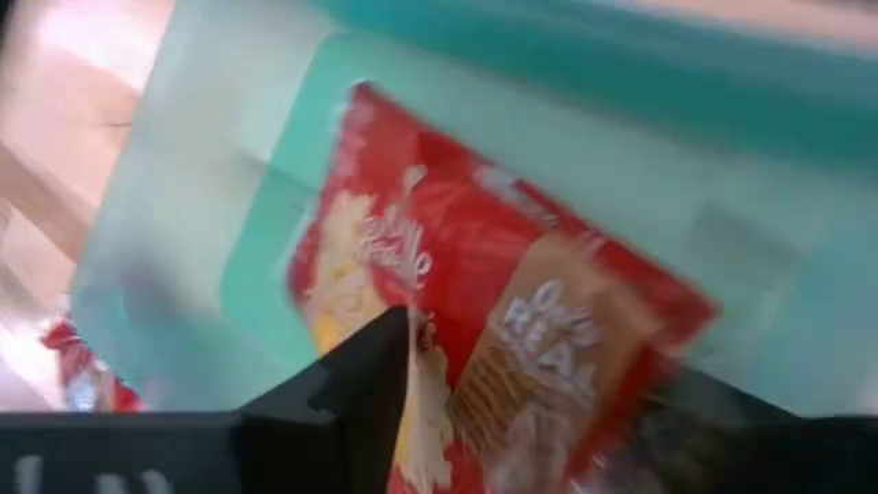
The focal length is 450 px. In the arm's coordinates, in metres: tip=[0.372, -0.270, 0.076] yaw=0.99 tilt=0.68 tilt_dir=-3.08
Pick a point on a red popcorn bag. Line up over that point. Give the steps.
Red popcorn bag: at (550, 313)
Spot straight below the gripper: (513, 326)
Gap right in the image ≈ 0.011 m
Gap up in the image ≈ 0.004 m
Image right, in the arm's axes = (cos(yaw), sin(yaw)) = (cos(0.99), sin(0.99)) = (0.549, 0.836)
Image up, in the arm's axes = (-sin(yaw), cos(yaw)) = (-0.836, 0.549)
Move = gap right × image right + gap up × image up = 0.011 × (0.549, 0.836) + 0.004 × (-0.836, 0.549) = (0.003, 0.011) m
Target = tip + move = (0.372, -0.270) + (0.003, 0.011) = (0.375, -0.259) m
Distance to move = √(0.003² + 0.011²) = 0.011 m
Already lined up (within 0.02 m)? 0.011 < 0.02, so yes
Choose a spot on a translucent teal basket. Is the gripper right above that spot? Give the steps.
Translucent teal basket: at (690, 128)
Spot straight below the gripper: (513, 326)
Gap right in the image ≈ 0.053 m
Gap up in the image ≈ 0.071 m
Image right, in the arm's axes = (cos(yaw), sin(yaw)) = (cos(0.99), sin(0.99)) = (0.549, 0.836)
Image up, in the arm's axes = (-sin(yaw), cos(yaw)) = (-0.836, 0.549)
Move = gap right × image right + gap up × image up = 0.053 × (0.549, 0.836) + 0.071 × (-0.836, 0.549) = (-0.030, 0.083) m
Target = tip + move = (0.372, -0.270) + (-0.030, 0.083) = (0.342, -0.187) m
Distance to move = √((-0.030)² + 0.083²) = 0.088 m
Lined up (within 0.02 m)? 0.088 ≥ 0.02, so no
